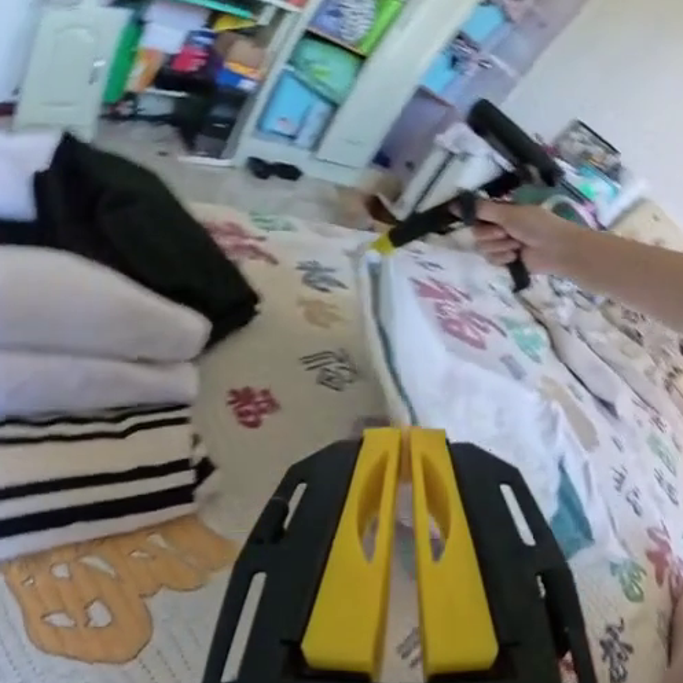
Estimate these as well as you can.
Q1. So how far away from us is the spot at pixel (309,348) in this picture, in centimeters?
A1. around 45.8 cm

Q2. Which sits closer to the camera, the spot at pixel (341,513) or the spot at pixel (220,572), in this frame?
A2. the spot at pixel (341,513)

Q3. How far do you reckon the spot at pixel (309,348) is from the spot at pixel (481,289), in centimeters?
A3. around 62.0 cm

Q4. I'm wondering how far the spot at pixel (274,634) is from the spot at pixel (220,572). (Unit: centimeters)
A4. around 22.6 cm

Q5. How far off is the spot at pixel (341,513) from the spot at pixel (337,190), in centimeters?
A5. around 228.4 cm

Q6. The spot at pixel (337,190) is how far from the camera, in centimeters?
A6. around 217.9 cm

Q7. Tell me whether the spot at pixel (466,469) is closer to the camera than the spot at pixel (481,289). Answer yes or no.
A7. yes

